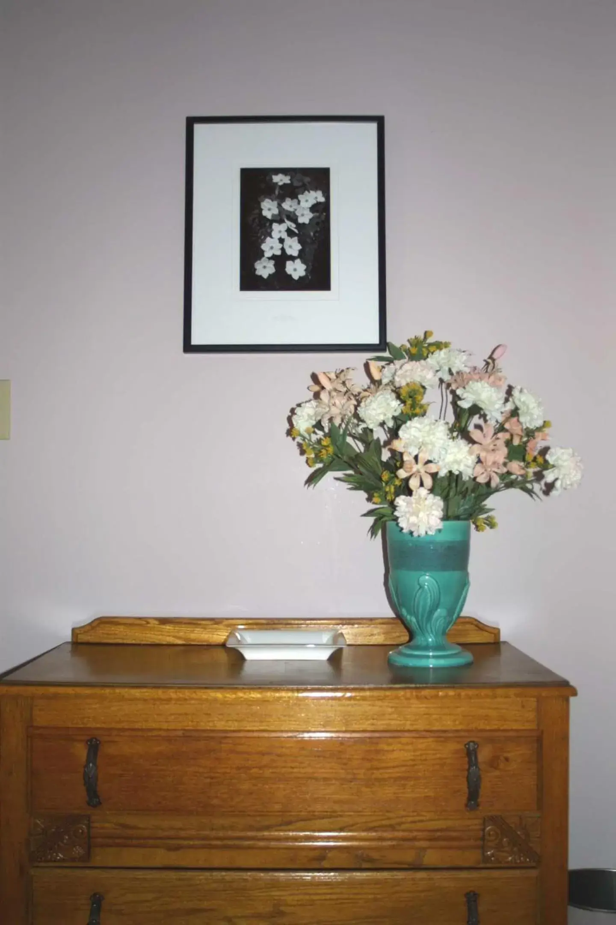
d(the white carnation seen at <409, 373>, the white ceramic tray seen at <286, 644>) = 0.51 m
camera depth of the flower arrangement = 1.92 m
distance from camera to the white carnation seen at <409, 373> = 1.99 m
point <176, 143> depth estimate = 2.36 m
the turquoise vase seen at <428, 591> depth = 2.01 m
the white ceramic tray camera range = 2.09 m
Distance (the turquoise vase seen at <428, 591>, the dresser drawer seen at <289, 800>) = 0.41 m
